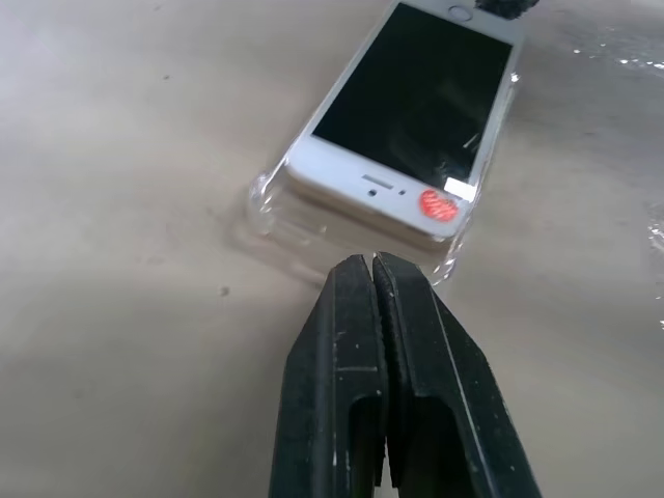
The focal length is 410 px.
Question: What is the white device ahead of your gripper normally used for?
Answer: Calls and messages

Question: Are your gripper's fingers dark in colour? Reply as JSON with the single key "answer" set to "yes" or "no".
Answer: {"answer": "yes"}

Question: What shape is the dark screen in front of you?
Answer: Rectangular

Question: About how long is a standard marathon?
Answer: About 42 kilometres

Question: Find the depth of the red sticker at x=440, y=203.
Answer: 116 millimetres.

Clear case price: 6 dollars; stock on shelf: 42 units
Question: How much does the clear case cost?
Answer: 6 dollars

